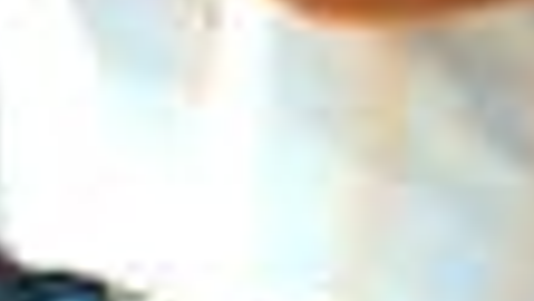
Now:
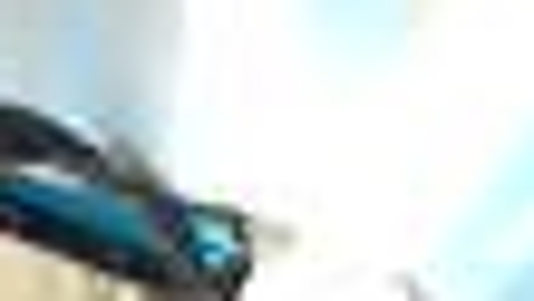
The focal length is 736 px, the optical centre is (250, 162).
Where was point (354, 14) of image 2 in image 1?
[145, 64]
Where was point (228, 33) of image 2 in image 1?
[35, 95]
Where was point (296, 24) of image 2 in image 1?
[94, 80]
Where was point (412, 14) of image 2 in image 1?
[199, 59]
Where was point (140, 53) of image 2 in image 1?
out of view
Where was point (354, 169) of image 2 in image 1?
[172, 223]
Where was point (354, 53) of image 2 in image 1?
[152, 104]
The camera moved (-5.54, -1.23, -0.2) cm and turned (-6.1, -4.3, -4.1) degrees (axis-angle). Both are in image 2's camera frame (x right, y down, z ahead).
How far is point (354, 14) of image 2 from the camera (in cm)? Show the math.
Match in image 1: (145, 64)
Lens distortion: small
Without the rotation = (145, 64) rotated by (6.1, 4.3, 4.1) degrees = (209, -22)
Shift in x = 209 - 354 = -145 px
Pixels from centre = 209 - 250 = -41 px
Depth = (focal length * move right - pixels from centre * move ahead) / shift = (736 * (-5.54) - (-41) * (-0.2)) / (-145) = (-4077.44 - 8.2) / (-145) = -4085.64 / (-145) = 28.2 cm
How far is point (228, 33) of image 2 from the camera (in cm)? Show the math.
Match in image 1: (35, 95)
Lens distortion: small
Without the rotation = (35, 95) rotated by (6.1, 4.3, 4.1) degrees = (99, 4)
Shift in x = 99 - 228 = -129 px
Pixels from centre = 99 - 250 = -151 px
Depth = (focal length * move right - pixels from centre * move ahead) / shift = (736 * (-5.54) - (-151) * (-0.2)) / (-129) = (-4077.44 - 30.2) / (-129) = -4107.64 / (-129) = 31.8 cm
